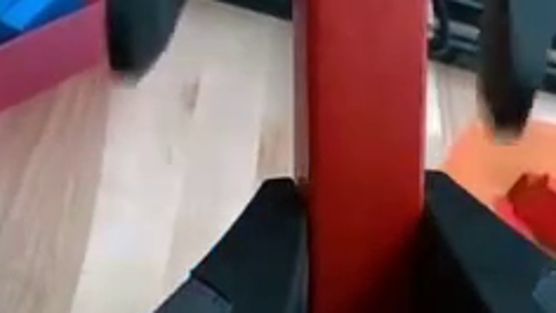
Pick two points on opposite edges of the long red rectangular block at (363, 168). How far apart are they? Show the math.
Actual size ≈ 1.5 cm
Endpoints: (298, 168), (422, 168)
Size in pixels = 422 - 298 = 124 px
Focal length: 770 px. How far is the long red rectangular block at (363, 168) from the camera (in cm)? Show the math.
Depth = focal length * actual size / size in pixels = 770 * 1.5 / 124 = 9.3 cm
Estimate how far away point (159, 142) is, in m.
0.465
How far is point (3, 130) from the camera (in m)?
0.436
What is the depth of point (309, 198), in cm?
9.1
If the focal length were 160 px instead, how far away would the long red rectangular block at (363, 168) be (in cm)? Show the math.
Depth = focal length * actual size / size in pixels = 160 * 1.5 / 124 = 1.9 cm
